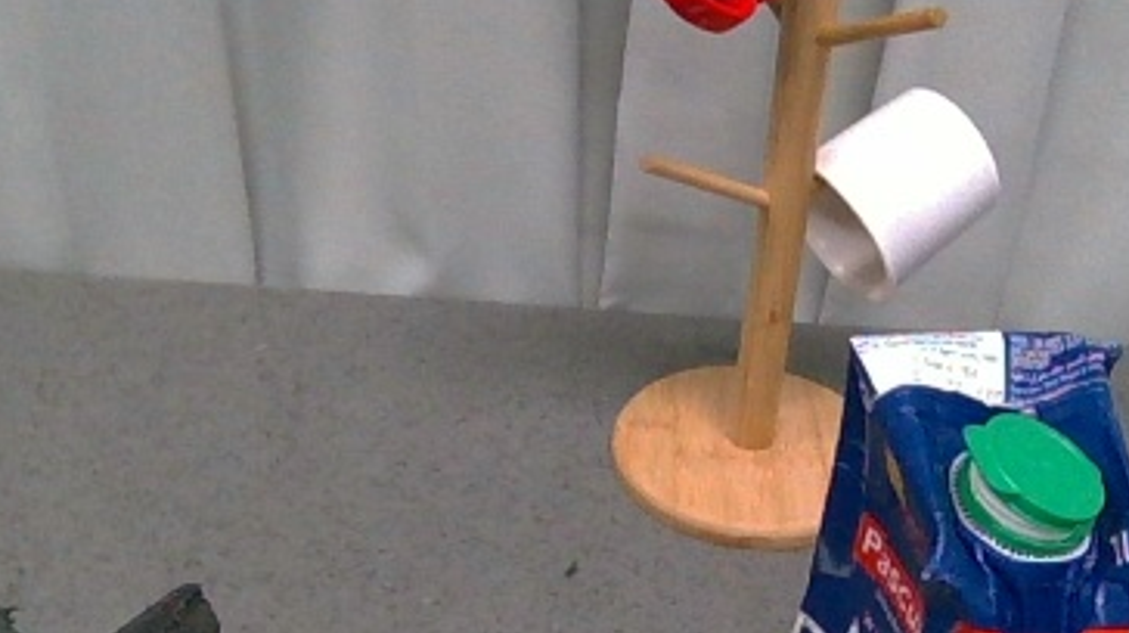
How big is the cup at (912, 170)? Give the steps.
Physical size ~ 8.6 cm
Edge pixels: (818, 253), (970, 120)
Apparent size = sqrt((970 - 818)**2 + (253 - 120)**2) = 202 px
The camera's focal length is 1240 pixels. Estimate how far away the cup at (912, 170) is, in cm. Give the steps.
Distance from the camera = focal length * physical size / apparent size = 1240 * 8.6 / 202 = 52.8 cm
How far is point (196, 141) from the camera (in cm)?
66.7
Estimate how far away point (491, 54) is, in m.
0.631
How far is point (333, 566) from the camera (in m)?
0.516
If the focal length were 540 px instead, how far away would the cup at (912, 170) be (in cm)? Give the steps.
Distance from the camera = focal length * physical size / apparent size = 540 * 8.6 / 202 = 23.0 cm
